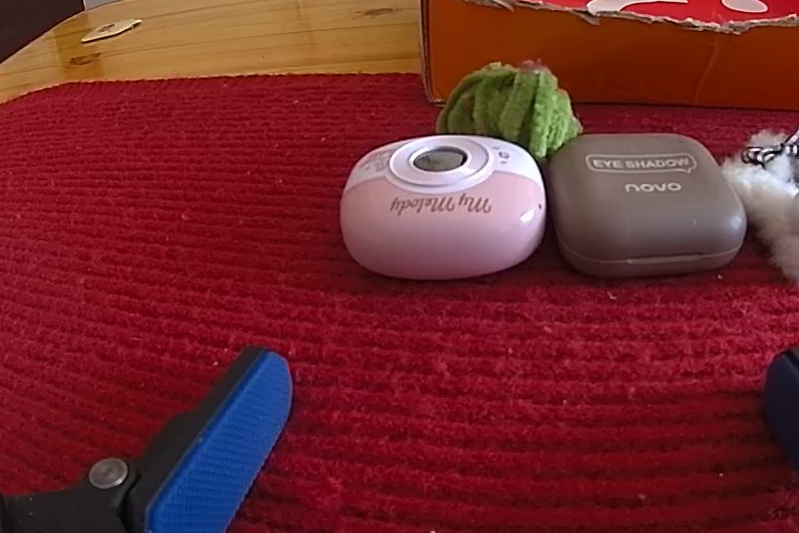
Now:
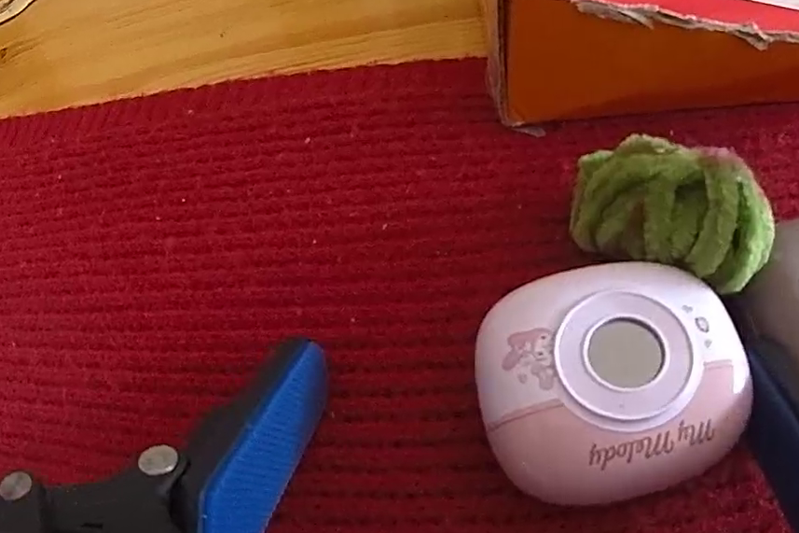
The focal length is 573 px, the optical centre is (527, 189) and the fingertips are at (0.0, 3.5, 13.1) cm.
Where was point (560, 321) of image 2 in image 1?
[401, 147]
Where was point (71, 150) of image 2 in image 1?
[135, 99]
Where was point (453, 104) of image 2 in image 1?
[400, 91]
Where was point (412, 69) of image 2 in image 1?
[383, 76]
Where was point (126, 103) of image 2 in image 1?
[183, 80]
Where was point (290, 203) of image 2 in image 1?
[270, 129]
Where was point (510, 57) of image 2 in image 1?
[430, 45]
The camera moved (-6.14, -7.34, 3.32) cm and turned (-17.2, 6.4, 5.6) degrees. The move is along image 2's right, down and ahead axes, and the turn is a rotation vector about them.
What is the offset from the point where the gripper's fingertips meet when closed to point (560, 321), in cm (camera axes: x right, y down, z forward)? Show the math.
Same point in image 1: (401, 147)
Lens distortion: small
With the camera's turn undone = (401, 147) rotated by (17.2, -6.4, -5.6) degrees = (307, -22)
Disparity in y = -22 - 321 = -343 px
Pixels from centre = -22 - 189 = -211 px
Depth = (focal length * move down - pixels from centre * move ahead) / disparity = (573 * (-7.34) - (-211) * 3.32) / (-343) = (-4205.82 - (-700.52)) / (-343) = -3505.3 / (-343) = 10.2 cm
Right of the camera = (x - centre x) * depth / focal length = (560 - 527) * 10.2 / 573 = 0.6 cm
Down from the camera = (y - centre y) * depth / focal length = (321 - 189) * 10.2 / 573 = 2.3 cm
From the fingertips = (right, down, depth) - fingertips = (0.6, 2.3, 10.2) - (0.0, 3.5, 13.1) = (0.6, -1.2, -2.9) cm
Between the fingers? no
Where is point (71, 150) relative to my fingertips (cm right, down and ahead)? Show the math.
Same point in image 1: (135, 99)
Lens distortion: significant, but it mostly cancels in the depth
With the camera's turn undone = (135, 99) rotated by (17.2, -6.4, -5.6) degrees = (-30, -59)
Disparity in y = -59 - 150 = -209 px
Pixels from centre = -59 - 189 = -248 px
Depth = (focal length * move down - pixels from centre * move ahead) / disparity = (573 * (-7.34) - (-248) * 3.32) / (-209) = (-4205.82 - (-823.36)) / (-209) = -3382.46 / (-209) = 16.2 cm
Right of the camera ≈ -16.9 cm
Down from the camera ≈ -1.4 cm
From the fingertips = (right, down, depth) - fingertips = (-16.9, -1.4, 16.2) - (0.0, 3.5, 13.1) = (-16.9, -4.9, 3.1) cm
Between the fingers? no
